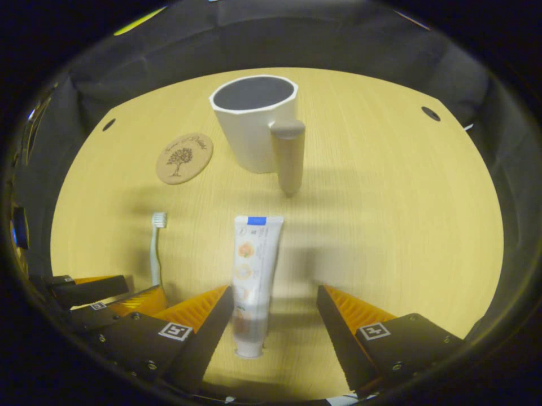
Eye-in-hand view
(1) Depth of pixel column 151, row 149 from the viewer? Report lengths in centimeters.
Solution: About 24.7cm.
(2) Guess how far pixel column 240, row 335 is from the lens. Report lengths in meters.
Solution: Pixel column 240, row 335 sits about 0.122m away.
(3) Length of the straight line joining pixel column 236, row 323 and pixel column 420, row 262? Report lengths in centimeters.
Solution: Roughly 20.5cm.
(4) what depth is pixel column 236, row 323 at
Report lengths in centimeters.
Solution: 12.8cm, roughly.
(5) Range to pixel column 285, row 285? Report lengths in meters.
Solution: The camera is 0.155m from pixel column 285, row 285.
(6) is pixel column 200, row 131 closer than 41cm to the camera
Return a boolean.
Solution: true
